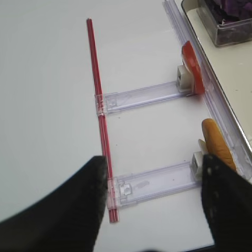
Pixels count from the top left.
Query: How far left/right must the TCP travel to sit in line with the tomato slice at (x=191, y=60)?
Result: 0.056 meters right
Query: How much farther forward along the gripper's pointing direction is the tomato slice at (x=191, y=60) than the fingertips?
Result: around 0.264 meters
